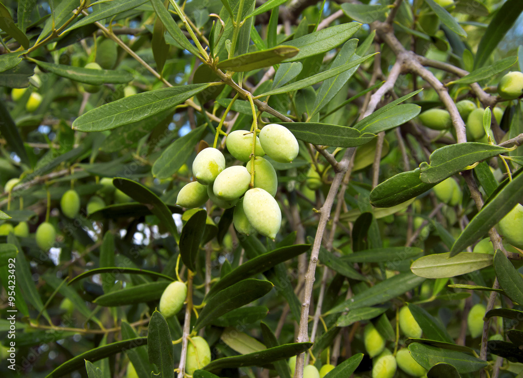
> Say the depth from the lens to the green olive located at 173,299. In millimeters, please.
about 280 millimeters
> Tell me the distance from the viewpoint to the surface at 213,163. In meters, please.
about 0.22 meters
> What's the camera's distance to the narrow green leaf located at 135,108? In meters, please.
about 0.22 meters
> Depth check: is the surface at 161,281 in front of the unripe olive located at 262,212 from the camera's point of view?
no
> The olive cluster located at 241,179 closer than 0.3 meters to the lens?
yes
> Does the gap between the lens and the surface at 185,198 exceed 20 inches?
no
